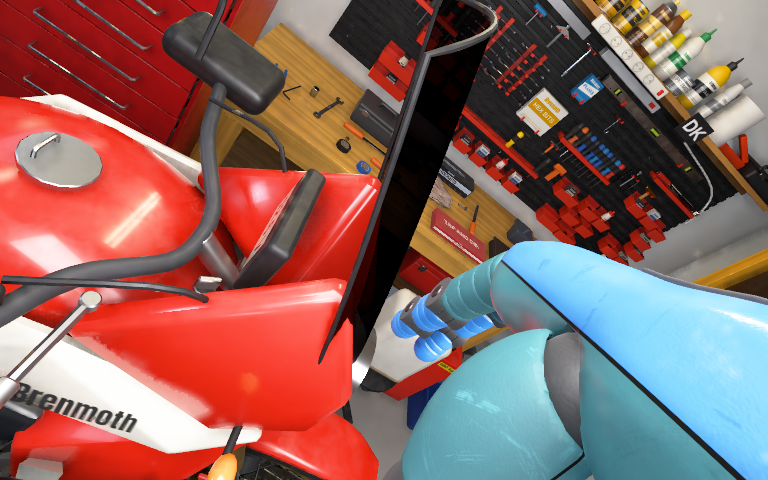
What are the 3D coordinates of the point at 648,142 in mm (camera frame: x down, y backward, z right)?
(-468, -2025, 1270)

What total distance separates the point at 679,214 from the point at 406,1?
1784 mm

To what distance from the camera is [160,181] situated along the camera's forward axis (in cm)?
63.9

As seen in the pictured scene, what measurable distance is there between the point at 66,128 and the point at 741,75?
2359 mm

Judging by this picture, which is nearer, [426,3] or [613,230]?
[426,3]

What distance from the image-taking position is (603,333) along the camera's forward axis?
0.237 feet

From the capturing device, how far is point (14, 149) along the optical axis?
0.527 meters

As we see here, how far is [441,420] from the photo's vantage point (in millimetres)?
86

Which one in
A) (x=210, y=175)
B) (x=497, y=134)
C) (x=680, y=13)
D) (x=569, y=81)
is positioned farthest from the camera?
(x=497, y=134)

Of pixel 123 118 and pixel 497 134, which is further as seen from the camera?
pixel 497 134

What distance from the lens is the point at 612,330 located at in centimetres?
7.1

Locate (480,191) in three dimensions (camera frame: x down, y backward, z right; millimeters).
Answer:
(-266, -2316, 530)

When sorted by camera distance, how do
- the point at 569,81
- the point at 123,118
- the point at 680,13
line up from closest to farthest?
the point at 123,118 < the point at 680,13 < the point at 569,81

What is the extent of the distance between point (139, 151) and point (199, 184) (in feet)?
0.332

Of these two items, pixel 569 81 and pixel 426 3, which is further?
pixel 569 81

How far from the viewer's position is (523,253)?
0.121m

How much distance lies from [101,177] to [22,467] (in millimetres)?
388

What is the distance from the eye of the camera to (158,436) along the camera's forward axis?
22.63 inches

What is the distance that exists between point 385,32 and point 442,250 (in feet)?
3.282

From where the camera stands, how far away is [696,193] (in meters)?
2.159

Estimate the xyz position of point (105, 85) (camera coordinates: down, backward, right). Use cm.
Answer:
(-49.4, -134.7, -89.0)

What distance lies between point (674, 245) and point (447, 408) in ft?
9.296

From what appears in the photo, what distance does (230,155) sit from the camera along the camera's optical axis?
2050mm
